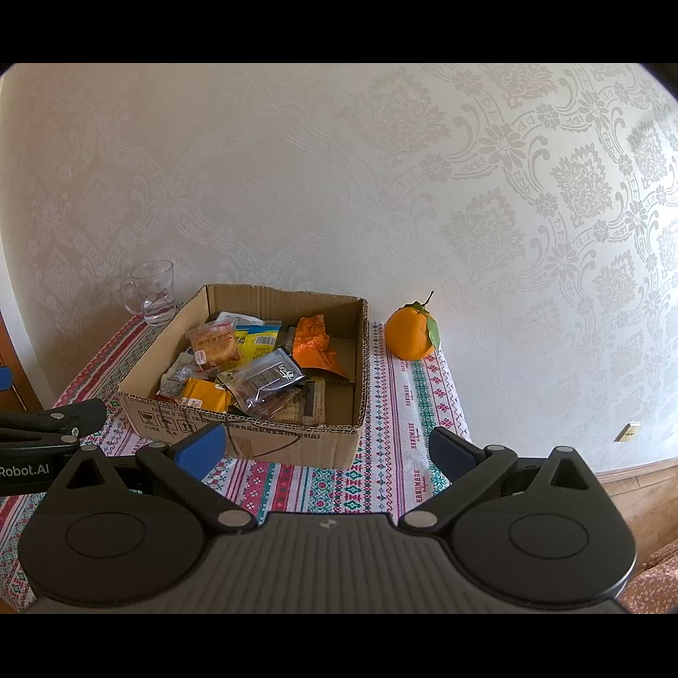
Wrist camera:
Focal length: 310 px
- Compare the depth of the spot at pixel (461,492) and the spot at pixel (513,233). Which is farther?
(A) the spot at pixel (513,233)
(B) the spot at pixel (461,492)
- (A)
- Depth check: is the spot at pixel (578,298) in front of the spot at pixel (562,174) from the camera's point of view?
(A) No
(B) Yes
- (A)
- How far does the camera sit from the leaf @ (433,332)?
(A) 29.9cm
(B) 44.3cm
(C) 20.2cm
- (B)
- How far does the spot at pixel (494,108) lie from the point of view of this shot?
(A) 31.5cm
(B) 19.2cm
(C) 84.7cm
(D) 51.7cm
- (A)
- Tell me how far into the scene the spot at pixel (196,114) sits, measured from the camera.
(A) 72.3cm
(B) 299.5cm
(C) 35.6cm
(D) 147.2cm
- (C)
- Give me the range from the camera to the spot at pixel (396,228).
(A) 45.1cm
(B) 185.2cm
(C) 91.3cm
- (A)
